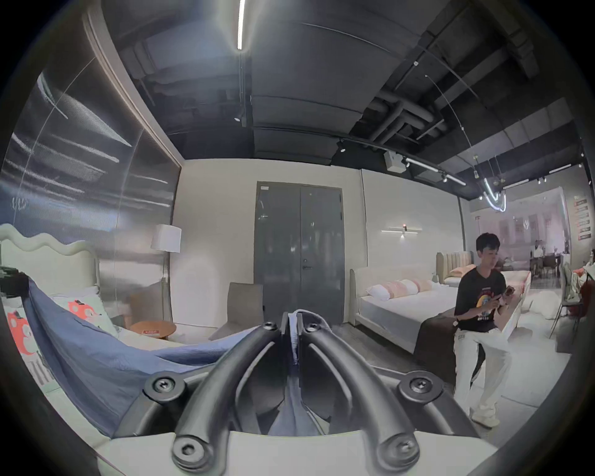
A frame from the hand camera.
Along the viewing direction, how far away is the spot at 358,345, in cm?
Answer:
Roughly 190.8cm.
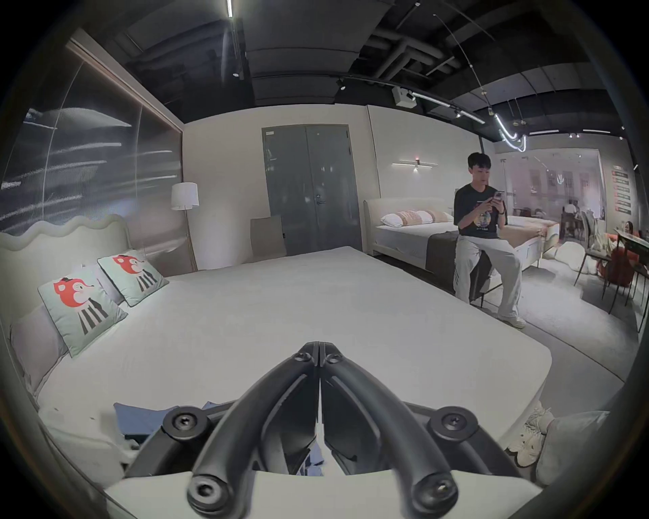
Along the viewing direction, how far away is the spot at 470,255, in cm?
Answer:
Roughly 114.9cm.
